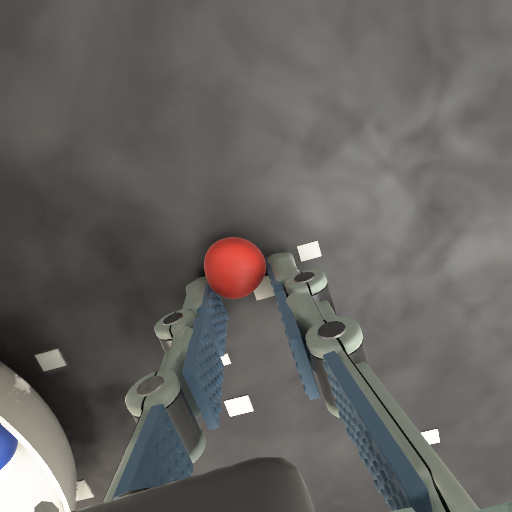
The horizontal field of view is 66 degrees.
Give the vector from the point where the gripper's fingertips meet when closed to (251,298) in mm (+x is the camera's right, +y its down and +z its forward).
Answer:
(2, -2, 23)

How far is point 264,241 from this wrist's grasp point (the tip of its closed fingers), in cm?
3.3

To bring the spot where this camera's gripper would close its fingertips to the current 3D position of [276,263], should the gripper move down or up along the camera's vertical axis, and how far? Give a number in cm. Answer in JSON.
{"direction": "up", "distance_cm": 1.9}

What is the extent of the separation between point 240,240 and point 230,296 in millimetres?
24

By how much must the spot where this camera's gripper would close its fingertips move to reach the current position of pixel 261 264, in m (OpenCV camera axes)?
(0.006, -0.019, -0.004)

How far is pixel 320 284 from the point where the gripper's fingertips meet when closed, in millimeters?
40

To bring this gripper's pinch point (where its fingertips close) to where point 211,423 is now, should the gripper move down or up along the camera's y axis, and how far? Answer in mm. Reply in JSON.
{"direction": "down", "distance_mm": 31}

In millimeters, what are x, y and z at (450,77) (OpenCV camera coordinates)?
(79, -73, 161)

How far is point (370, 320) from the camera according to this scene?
19.9 cm

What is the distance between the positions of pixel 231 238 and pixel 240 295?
0.025 meters

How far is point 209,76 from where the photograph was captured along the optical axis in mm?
160

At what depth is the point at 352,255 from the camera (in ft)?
0.612

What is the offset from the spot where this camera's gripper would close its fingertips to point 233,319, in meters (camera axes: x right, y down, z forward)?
(-0.008, 0.009, 0.027)

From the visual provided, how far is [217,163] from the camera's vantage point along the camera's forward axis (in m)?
0.172

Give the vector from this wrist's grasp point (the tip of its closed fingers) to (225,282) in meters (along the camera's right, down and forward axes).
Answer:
(-0.009, -0.012, -0.007)

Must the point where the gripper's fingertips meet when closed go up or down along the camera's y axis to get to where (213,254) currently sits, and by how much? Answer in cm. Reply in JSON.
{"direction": "up", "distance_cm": 2.3}

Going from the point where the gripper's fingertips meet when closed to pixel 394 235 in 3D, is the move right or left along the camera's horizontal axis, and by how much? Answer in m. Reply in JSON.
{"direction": "right", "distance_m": 0.068}

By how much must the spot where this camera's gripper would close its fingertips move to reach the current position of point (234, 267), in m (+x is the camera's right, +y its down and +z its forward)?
(-0.005, -0.018, -0.010)

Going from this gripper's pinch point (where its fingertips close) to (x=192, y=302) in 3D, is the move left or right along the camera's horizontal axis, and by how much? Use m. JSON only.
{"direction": "left", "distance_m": 0.022}

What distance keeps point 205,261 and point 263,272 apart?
25 millimetres
